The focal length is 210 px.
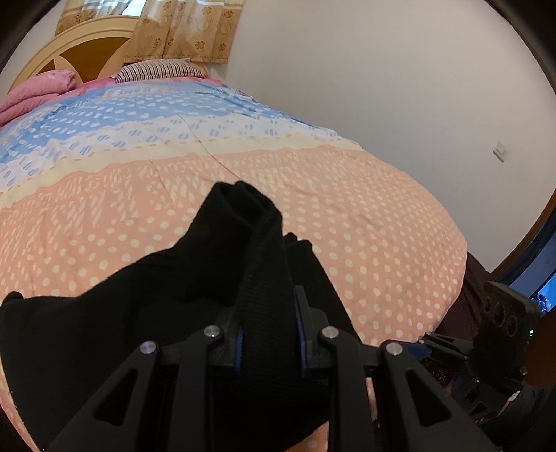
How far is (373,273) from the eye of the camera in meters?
0.224

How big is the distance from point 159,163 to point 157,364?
32.1cm

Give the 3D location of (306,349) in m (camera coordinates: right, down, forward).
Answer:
(0.013, 0.043, 0.075)

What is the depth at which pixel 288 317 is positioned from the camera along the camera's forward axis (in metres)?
0.095

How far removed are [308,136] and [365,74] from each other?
1.028 metres

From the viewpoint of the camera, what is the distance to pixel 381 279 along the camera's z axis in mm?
221

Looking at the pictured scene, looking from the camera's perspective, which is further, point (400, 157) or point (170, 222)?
point (400, 157)

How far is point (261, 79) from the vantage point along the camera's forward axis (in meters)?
1.589

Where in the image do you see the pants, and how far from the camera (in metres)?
[264, 264], 0.115 metres

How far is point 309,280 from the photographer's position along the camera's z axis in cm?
18.5

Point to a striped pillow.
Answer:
(156, 70)

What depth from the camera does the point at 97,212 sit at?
0.192 metres

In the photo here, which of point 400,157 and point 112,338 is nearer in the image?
point 112,338

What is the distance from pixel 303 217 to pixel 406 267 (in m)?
0.155

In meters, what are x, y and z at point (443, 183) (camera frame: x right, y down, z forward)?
(1.038, -0.340, 0.950)

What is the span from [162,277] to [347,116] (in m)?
1.508

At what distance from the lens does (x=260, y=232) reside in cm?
13.0

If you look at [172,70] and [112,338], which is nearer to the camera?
[112,338]

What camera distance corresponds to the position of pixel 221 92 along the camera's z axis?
2.639 ft
